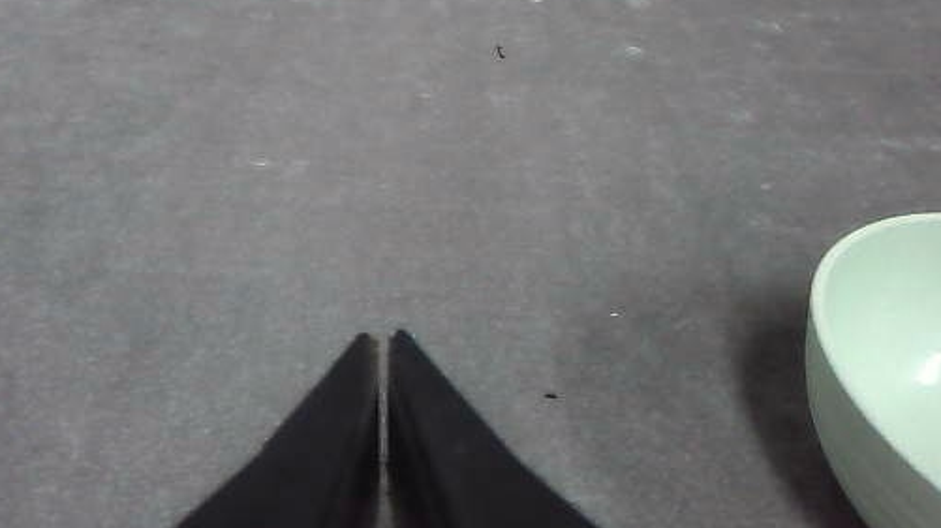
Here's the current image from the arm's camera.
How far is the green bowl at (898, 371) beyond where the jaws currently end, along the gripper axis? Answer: In the pointing direction, the distance still to close between the jaws and the green bowl at (898, 371) is 4.7 in.
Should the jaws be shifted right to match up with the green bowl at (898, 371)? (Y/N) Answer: Y.
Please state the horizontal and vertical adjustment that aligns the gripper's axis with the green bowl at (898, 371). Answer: The sideways and vertical offset from the gripper's axis to the green bowl at (898, 371) is 6.2 in right and 3.4 in down.
